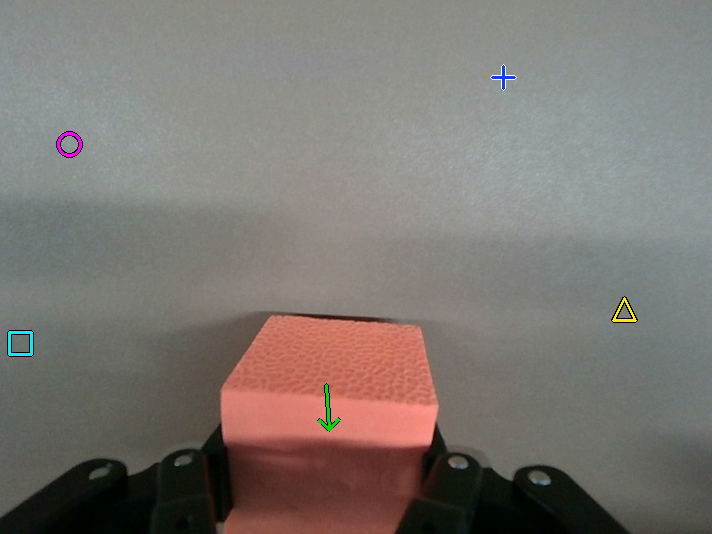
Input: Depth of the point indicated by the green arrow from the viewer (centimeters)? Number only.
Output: 12.1
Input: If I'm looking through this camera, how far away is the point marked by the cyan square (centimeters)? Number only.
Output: 17.5
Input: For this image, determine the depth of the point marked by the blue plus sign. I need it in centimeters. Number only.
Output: 17.4
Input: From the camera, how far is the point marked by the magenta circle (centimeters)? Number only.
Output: 16.4
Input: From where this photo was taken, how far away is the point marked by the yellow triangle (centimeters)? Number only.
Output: 19.8
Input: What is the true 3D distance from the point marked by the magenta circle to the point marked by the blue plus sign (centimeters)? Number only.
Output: 17.3
